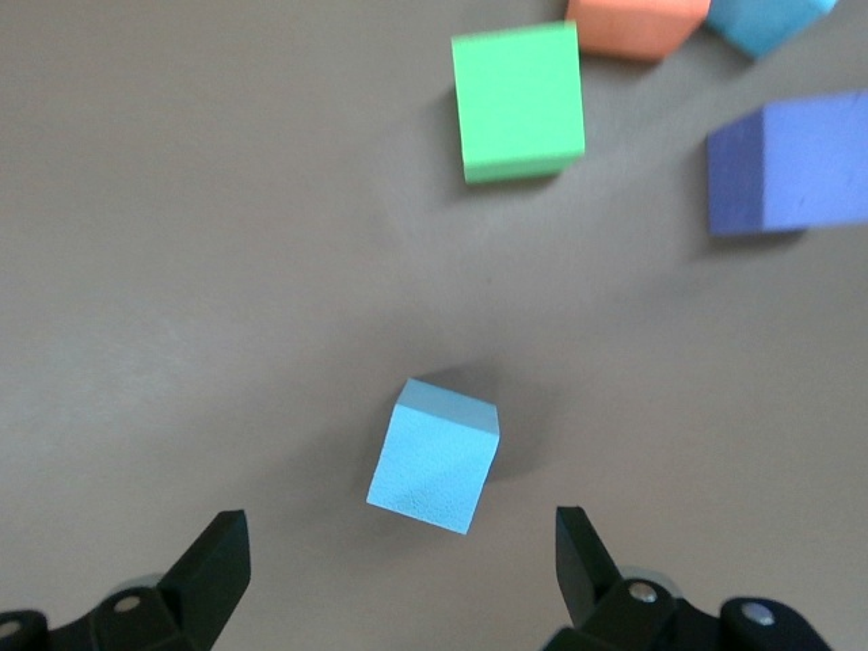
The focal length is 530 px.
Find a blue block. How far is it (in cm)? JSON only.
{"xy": [444, 433], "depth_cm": 27.5}
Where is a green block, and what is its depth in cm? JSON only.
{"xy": [517, 75], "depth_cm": 25.6}
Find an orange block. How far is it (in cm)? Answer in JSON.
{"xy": [646, 30], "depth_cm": 27.2}
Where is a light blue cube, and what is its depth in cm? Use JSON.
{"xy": [757, 26], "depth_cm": 27.8}
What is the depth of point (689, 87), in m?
0.308
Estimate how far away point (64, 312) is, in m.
0.346
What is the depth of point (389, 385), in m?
0.339
